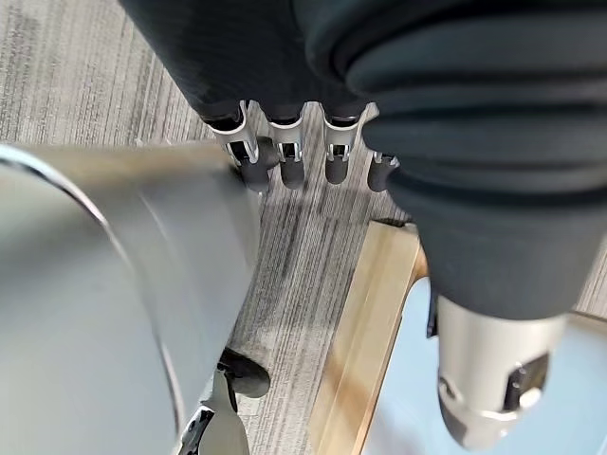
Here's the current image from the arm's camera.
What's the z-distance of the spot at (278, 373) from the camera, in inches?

Maybe 25 in.

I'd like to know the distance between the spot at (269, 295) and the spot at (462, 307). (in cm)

Best guess: 56 cm.

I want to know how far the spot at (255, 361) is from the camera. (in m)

The camera is 0.62 m from the spot at (255, 361).

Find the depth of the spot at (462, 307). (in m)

It's 0.06 m away.

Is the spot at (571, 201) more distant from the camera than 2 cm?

yes

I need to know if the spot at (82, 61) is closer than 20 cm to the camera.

no

